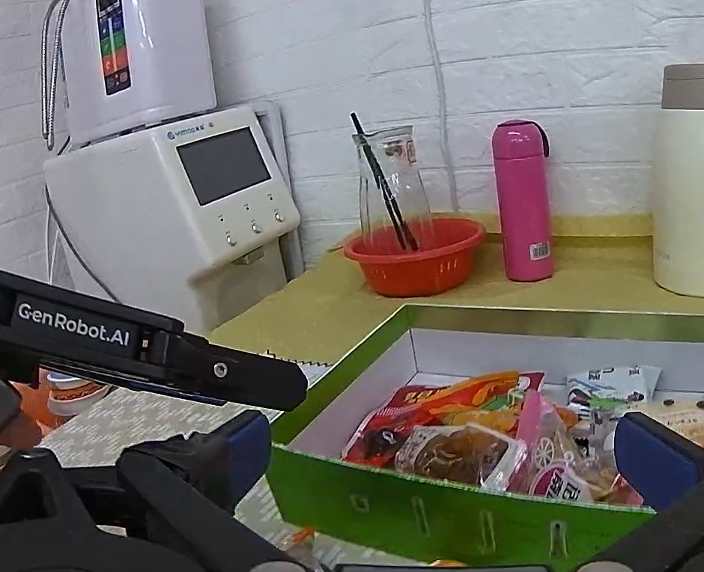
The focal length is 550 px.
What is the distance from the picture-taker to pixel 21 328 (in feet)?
0.441

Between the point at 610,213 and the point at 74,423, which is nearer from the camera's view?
the point at 74,423

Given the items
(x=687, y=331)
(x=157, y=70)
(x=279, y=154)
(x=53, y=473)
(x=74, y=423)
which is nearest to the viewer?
(x=53, y=473)

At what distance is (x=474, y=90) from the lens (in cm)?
72.4

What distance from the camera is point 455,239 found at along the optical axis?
75.6cm

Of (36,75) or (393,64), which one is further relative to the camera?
(36,75)

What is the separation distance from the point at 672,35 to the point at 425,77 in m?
0.348

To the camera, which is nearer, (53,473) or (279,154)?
(53,473)

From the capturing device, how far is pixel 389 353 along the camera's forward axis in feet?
1.525

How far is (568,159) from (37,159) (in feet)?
3.357

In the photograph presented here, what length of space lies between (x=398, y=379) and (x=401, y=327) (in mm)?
45

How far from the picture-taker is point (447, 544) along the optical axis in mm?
272

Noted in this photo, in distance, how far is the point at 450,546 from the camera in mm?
271

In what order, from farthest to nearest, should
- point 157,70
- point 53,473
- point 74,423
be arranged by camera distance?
point 157,70
point 74,423
point 53,473

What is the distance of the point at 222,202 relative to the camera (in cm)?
81.9

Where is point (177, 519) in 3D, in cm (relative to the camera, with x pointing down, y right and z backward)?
(3.2, -2.6, -7.1)

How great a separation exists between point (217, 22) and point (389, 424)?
829 millimetres

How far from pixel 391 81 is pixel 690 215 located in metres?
0.467

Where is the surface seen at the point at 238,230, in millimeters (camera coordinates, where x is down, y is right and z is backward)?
(-82, -172, -830)

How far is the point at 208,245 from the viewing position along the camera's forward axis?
78.3 centimetres

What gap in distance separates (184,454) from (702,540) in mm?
87

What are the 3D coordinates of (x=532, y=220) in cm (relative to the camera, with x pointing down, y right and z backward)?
(-8.1, 22.0, -65.7)

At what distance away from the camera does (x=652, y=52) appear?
573mm
